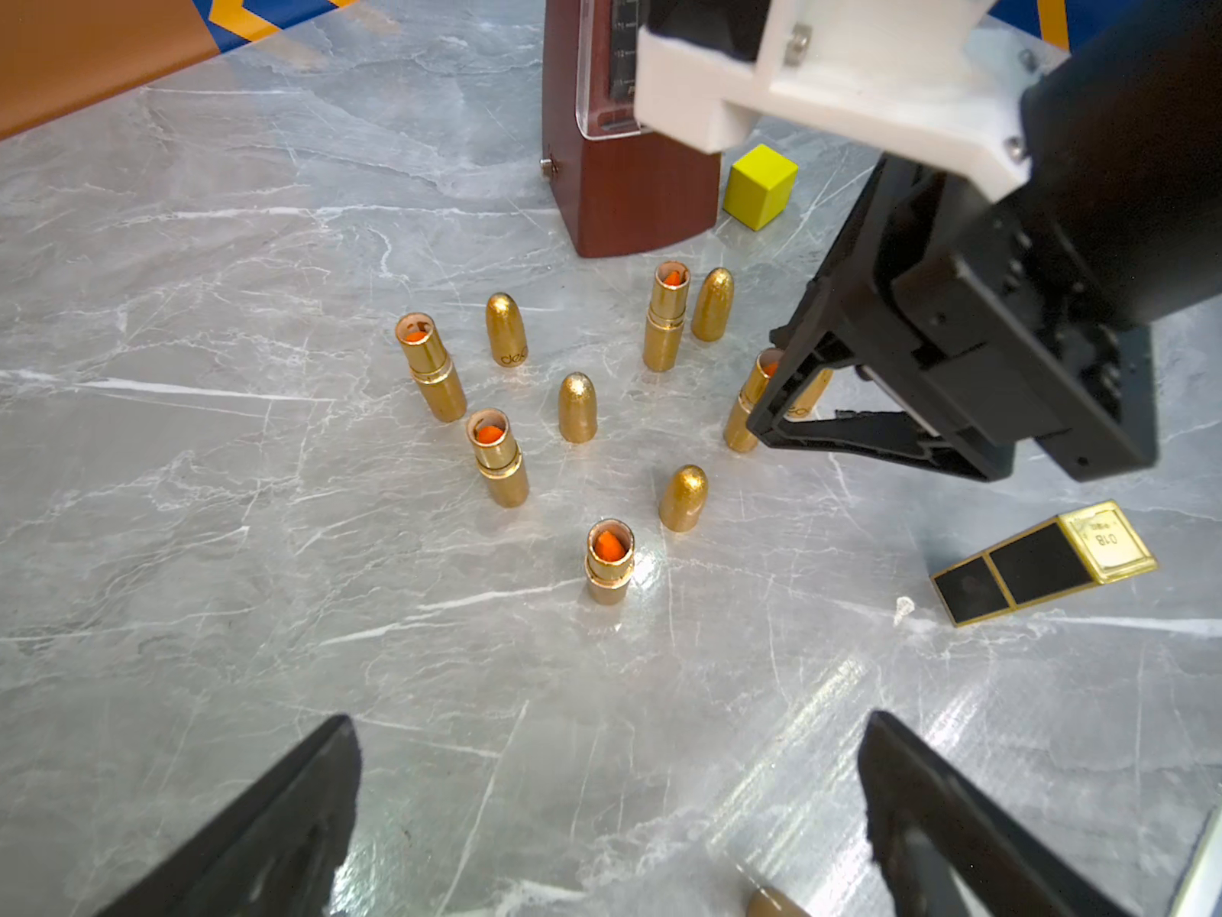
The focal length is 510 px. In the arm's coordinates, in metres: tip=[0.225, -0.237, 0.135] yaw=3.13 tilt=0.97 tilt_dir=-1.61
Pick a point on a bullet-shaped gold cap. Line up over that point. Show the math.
Bullet-shaped gold cap: at (578, 406)
Where the gripper would land: (601, 746)
Gap right in the image: about -0.011 m
Gap up in the image: about 0.128 m
Image right, in the arm's axes = (cos(yaw), sin(yaw)) = (cos(3.13), sin(3.13)) = (-1.000, 0.012)
Image up, in the arm's axes = (-sin(yaw), cos(yaw)) = (-0.012, -1.000)
Move = gap right * image right + gap up * image up = -0.011 * (-1.000, 0.012) + 0.128 * (-0.012, -1.000) = (0.009, -0.128) m
New position = tip + move = (0.225, -0.237) + (0.009, -0.128) = (0.234, -0.365) m
Distance to move = sqrt(0.009^2 + (-0.128)^2) = 0.128 m
Lined up before moving (within 0.02 m)? 0.128 >= 0.02, so no
